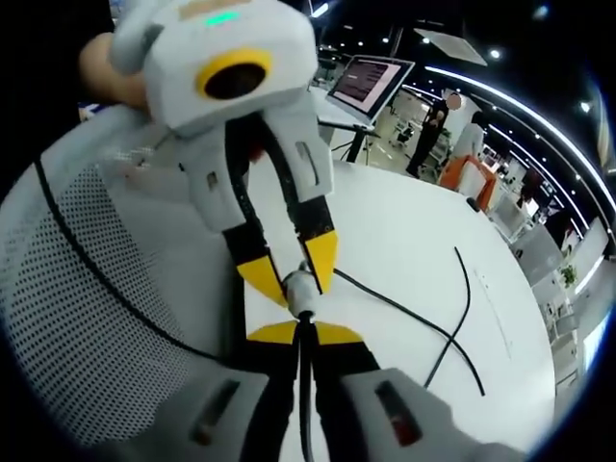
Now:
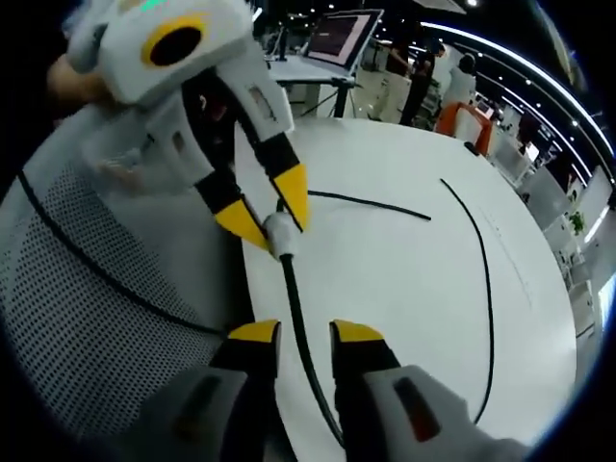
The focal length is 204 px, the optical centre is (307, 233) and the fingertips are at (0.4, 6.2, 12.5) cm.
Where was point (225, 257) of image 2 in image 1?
[221, 280]
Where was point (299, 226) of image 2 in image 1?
[320, 289]
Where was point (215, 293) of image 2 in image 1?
[207, 313]
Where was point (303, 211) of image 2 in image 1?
[327, 278]
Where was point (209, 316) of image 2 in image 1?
[198, 335]
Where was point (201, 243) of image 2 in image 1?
[199, 258]
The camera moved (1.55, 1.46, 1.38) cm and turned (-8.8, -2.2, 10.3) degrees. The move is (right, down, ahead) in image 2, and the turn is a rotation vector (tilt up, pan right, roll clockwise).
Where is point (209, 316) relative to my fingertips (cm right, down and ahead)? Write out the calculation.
Match in image 1: (198, 335)
Lens distortion: significant, but it mostly cancels in the depth
Corrected for the turn = (198, 335) rotated by (8.8, 2.2, -10.3) degrees = (230, 312)
Parallax in x = 230 − 209 = 21 px
Pixels from centre = 230 − 307 = -77 px
Depth = (focal length × move right − pixels from centre × move ahead) / parallax = (204 × 1.55 − (-77) × 1.38) / 21 = (316.2 − (-106.26)) / 21 = 422.46 / 21 = 20.1 cm
Right of the camera ≈ -11.3 cm
Down from the camera ≈ 9.5 cm
Offset = (right, down, depth) − fingertips = (-11.3, 9.5, 20.1) − (0.4, 6.2, 12.5) = (-11.7, 3.3, 7.6) cm
Between the fingers? no
